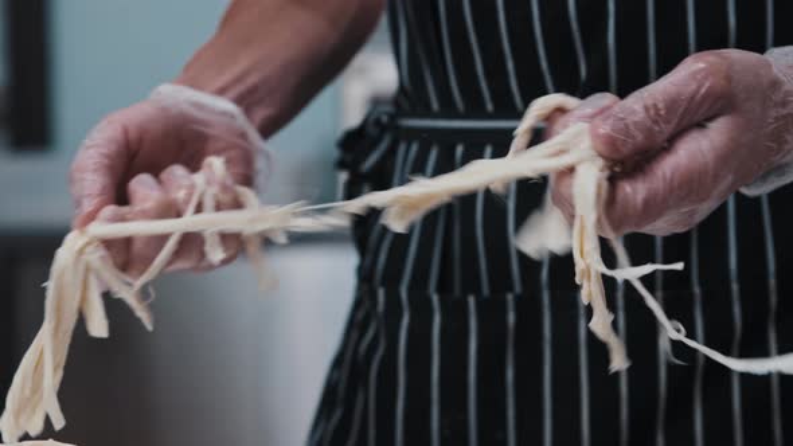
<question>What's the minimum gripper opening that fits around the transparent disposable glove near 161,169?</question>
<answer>Close to 12 cm.</answer>
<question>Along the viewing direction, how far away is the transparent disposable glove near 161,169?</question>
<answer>108 cm, roughly.</answer>
